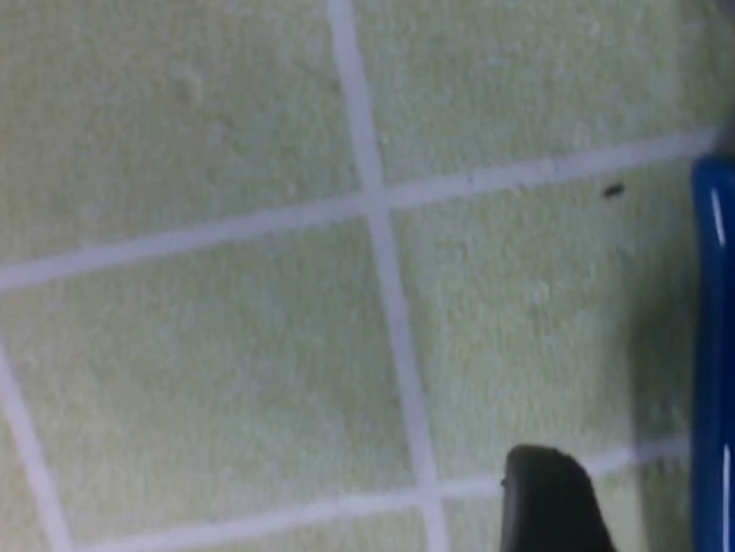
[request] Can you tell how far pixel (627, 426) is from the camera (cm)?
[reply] ~13.7 cm
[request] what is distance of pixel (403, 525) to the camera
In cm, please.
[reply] ~14.0 cm
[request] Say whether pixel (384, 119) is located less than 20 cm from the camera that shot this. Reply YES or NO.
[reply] YES
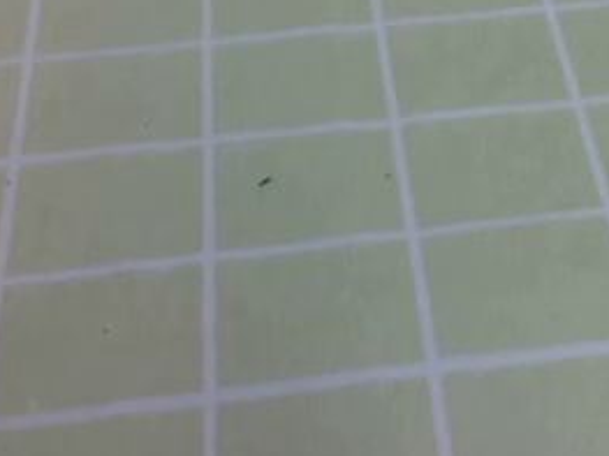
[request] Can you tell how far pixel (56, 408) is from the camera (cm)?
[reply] ~32.3 cm
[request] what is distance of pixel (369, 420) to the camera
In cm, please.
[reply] ~31.6 cm
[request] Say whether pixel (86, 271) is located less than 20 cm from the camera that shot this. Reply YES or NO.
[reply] NO
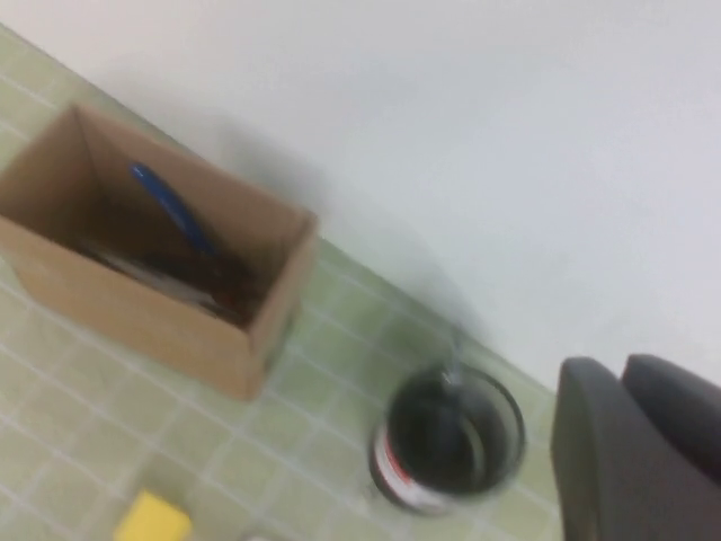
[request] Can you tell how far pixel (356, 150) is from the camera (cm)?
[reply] ~47.5 cm
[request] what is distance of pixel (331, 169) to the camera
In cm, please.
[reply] ~50.8 cm
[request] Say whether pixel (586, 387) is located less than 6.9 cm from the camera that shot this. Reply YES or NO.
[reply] NO
